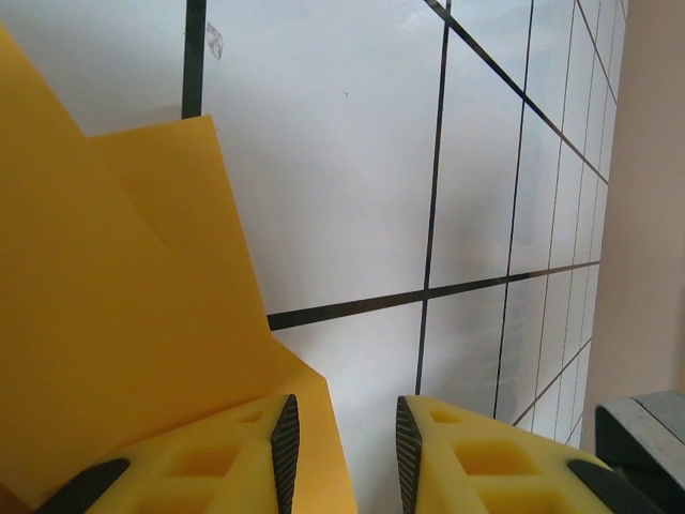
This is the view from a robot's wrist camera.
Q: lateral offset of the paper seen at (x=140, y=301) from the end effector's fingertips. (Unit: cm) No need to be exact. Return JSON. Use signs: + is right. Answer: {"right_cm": -3}
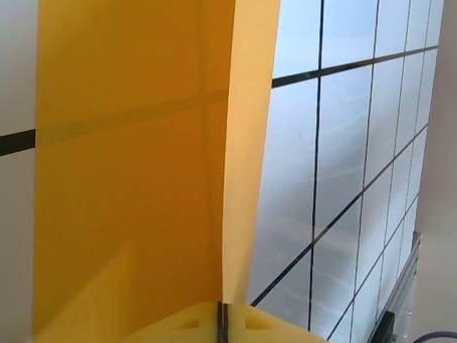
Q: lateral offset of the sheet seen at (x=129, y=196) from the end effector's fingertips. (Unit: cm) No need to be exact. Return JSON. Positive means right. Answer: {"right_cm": -3}
